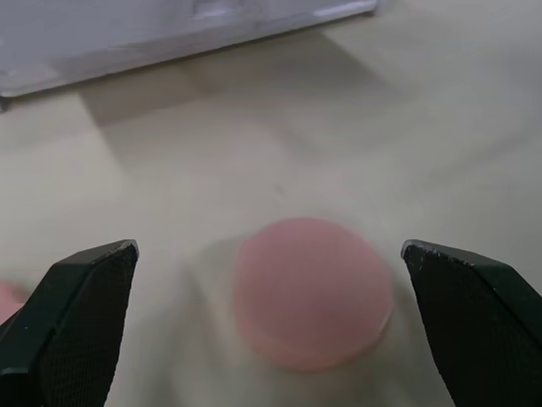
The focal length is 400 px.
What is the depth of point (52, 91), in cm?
21.1
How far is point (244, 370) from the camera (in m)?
0.117
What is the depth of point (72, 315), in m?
0.063
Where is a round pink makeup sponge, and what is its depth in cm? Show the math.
Location: (313, 292)
Edges: (233, 294), (391, 294)
Apparent size = 391 − 233 = 158 px
Real size ≈ 4.9 cm
Distance from the camera = focal length × real size / apparent size = 400 × 4.9 / 158 = 12.4 cm
